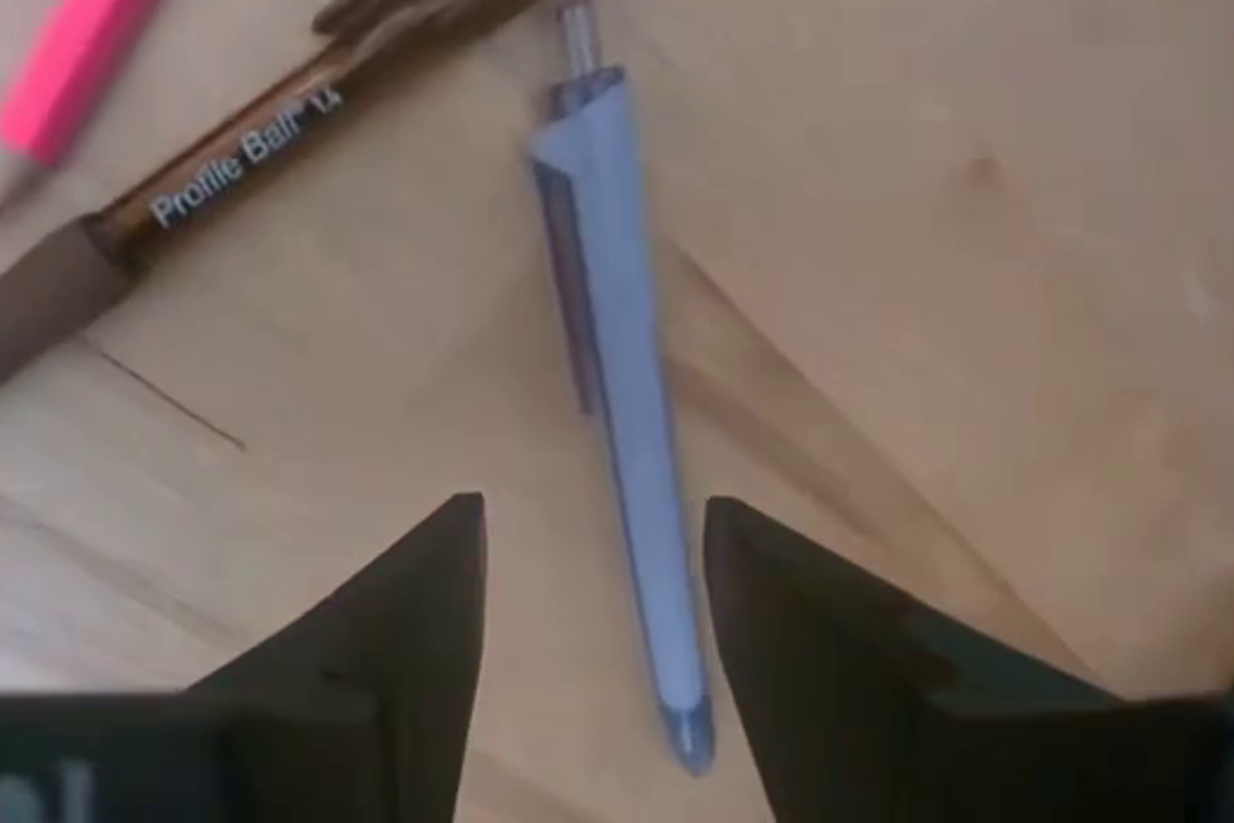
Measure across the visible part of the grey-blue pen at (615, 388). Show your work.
True size ≈ 1.4 cm
Edges: (578, 394), (665, 382)
Apparent size = √((665 - 578)² + (394 - 382)²) = 88 px
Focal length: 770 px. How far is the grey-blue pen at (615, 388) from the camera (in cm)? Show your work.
Distance from the camera = focal length · true size / apparent size = 770 · 1.4 / 88 = 12.2 cm
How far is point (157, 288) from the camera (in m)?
0.106
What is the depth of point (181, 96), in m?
0.099
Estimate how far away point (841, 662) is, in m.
0.068
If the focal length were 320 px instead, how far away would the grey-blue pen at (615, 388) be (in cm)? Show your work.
Distance from the camera = focal length · true size / apparent size = 320 · 1.4 / 88 = 5.1 cm
